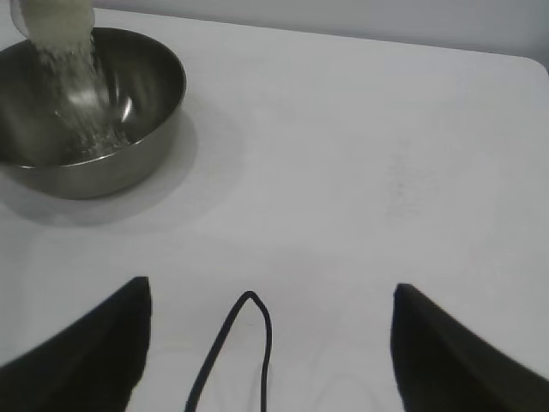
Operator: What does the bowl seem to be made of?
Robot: Grey metal
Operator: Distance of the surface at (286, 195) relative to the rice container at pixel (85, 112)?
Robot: 24.1 centimetres
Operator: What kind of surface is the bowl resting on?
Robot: A plain white tabletop
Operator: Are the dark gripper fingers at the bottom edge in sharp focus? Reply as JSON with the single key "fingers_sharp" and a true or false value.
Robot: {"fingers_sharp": false}
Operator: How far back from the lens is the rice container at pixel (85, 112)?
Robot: 48.4 centimetres
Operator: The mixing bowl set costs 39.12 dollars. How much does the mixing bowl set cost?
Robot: The mixing bowl set costs 39.12 dollars.
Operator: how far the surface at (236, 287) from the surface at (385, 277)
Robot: 12.8 centimetres
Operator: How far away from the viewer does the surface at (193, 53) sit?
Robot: 63.0 centimetres
